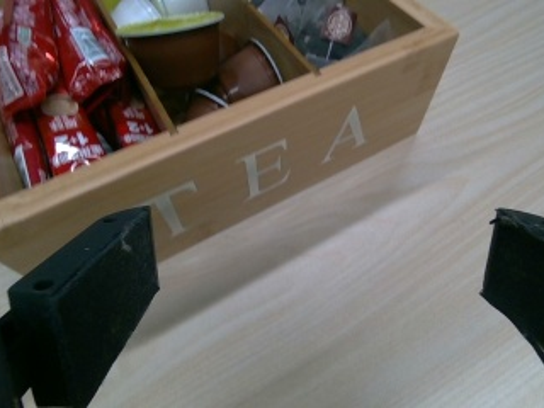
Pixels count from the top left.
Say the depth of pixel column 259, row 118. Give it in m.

0.157 m

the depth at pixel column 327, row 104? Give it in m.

0.172 m

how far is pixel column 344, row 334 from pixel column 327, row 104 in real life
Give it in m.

0.111 m

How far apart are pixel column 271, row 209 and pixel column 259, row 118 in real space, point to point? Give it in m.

0.074 m

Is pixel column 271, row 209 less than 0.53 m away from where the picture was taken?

Yep

